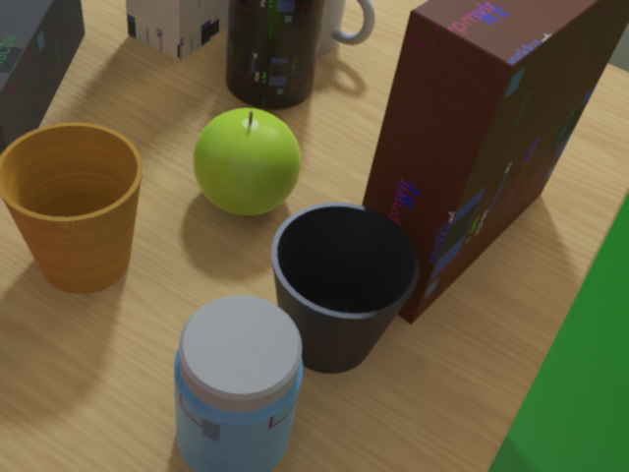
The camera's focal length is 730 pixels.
Operator: For my depth test, please say which of the jar at (x=236, y=384) and the cup at (x=341, y=278) is the farther object.
Robot: The cup.
Operator: The spot at pixel (x=306, y=83) or the spot at pixel (x=28, y=239): which one is farther away from the camera?
Robot: The spot at pixel (x=306, y=83).
Operator: From where the camera stands, is the spot at pixel (x=231, y=437) or the spot at pixel (x=14, y=215) closer?
Robot: The spot at pixel (x=231, y=437).
Operator: What distance separates the box at (x=482, y=121) from the camera? Measure in cm. A rough figure will do.
Robot: Roughly 35 cm.
Operator: What's the depth of the spot at pixel (x=433, y=131) in this frame? Measure in cm. A rough figure will do.
Robot: Roughly 37 cm.
Operator: From the jar at (x=236, y=384), how far is the box at (x=482, y=121)? Measure in cm. A rough figure will do.
Robot: Roughly 17 cm.
Operator: What distance is the spot at pixel (x=354, y=128) from the camera at? Measure in cm. A rough figure will do.
Robot: Roughly 60 cm.
